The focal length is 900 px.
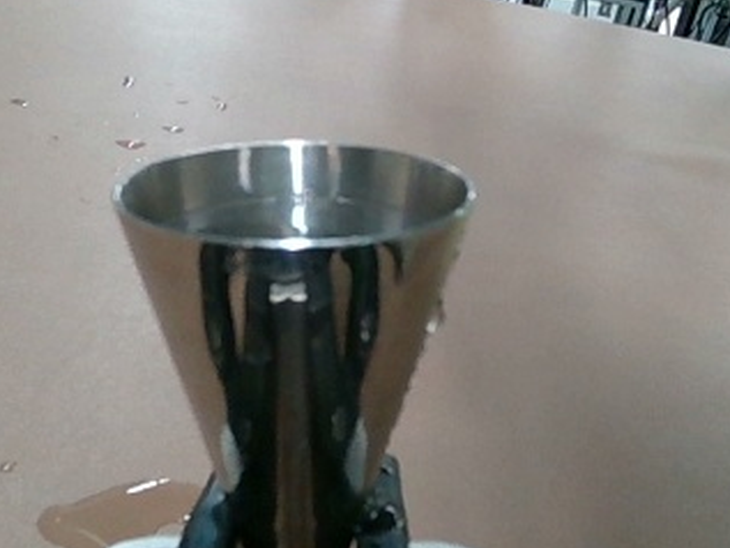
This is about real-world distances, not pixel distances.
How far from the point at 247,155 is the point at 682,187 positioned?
1.839 ft

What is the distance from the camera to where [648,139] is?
72.9 centimetres

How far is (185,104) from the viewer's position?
570 millimetres

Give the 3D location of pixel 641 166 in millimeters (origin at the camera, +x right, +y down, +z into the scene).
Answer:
(204, -80, 656)

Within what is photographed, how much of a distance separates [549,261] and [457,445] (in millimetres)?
180

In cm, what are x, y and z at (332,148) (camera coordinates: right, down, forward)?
(-0.5, -1.8, 12.8)

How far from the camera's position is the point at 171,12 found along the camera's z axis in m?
0.760

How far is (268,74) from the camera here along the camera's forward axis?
666 millimetres

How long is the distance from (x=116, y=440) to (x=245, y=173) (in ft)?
0.614

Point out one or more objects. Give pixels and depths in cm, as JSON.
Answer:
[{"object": "jigger", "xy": [295, 295], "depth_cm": 9.8}]

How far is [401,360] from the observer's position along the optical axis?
0.110 meters

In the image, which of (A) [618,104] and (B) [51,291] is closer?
(B) [51,291]

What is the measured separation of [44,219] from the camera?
40.4cm

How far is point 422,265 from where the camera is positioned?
0.104 m

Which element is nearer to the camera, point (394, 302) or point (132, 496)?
point (394, 302)

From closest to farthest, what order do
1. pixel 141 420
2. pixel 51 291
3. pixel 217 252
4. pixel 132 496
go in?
1. pixel 217 252
2. pixel 132 496
3. pixel 141 420
4. pixel 51 291

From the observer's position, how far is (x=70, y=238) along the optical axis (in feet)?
1.301

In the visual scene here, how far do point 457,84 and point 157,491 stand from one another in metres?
0.543
